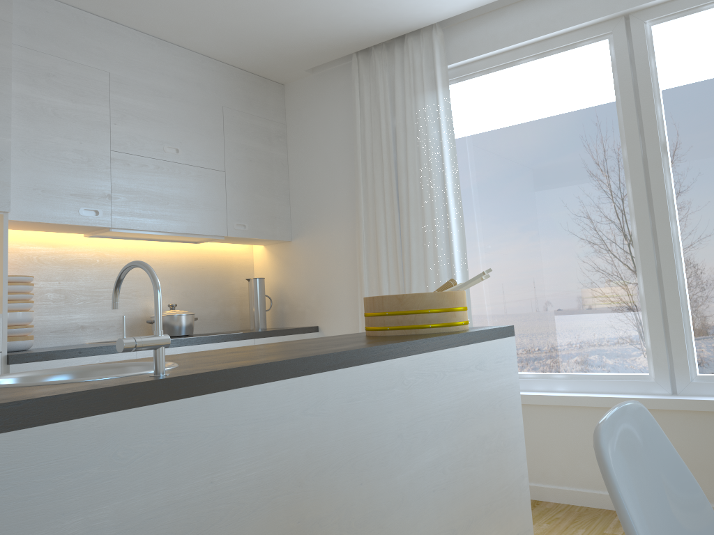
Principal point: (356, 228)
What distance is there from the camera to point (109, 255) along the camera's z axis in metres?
3.63

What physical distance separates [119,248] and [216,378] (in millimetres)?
2804

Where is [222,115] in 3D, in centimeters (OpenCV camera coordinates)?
(-86, -73, 397)

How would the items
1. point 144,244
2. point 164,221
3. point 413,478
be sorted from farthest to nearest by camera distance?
1. point 144,244
2. point 164,221
3. point 413,478

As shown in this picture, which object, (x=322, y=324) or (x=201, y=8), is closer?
(x=201, y=8)

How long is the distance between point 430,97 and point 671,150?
4.45 feet

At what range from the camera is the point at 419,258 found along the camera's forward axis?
11.9 ft

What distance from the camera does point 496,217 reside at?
3564 mm

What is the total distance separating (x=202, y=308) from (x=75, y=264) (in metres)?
0.93

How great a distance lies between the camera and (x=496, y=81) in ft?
11.9

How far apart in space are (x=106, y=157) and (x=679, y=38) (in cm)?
298

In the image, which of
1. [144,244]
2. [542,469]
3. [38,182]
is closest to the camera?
[38,182]

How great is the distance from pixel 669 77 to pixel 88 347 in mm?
3093

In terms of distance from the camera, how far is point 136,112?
345cm

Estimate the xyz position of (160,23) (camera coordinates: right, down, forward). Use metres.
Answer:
(-1.10, -1.15, 3.46)

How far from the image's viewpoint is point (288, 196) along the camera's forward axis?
439cm

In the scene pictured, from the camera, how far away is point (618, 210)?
317 centimetres

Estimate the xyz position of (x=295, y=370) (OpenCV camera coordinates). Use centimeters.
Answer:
(-13, 30, 131)

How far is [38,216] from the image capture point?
2927mm

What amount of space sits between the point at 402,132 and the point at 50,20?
6.56 feet

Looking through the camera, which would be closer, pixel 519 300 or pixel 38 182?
pixel 38 182

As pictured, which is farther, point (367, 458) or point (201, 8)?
point (201, 8)

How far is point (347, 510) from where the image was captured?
1.39 meters
